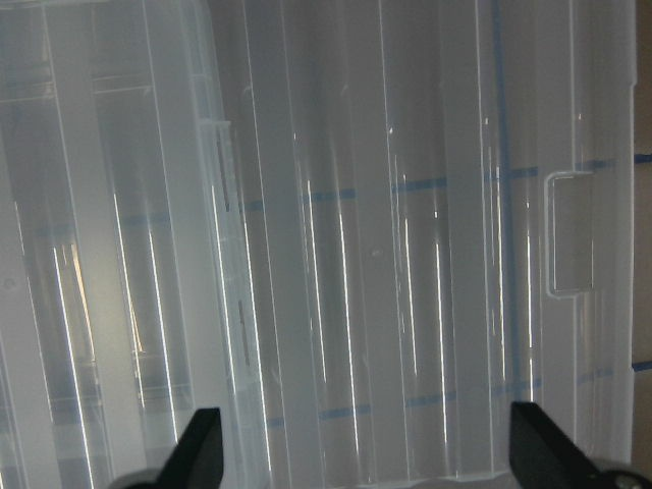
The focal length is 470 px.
camera range to the spot at pixel [457, 265]: 51.6 cm
closest to lens, the spot at pixel [514, 194] or the spot at pixel [530, 440]: the spot at pixel [530, 440]
the spot at pixel [481, 278] depth from viewpoint: 52.0 cm
the spot at pixel [530, 440] / the spot at pixel [457, 265] distance: 39.7 cm
Euclidean distance the spot at pixel [494, 128] to the spot at pixel [525, 357]: 25.7 cm
depth to the spot at pixel [494, 128]: 49.7 cm
the spot at pixel [525, 357] distance from lens: 53.8 cm
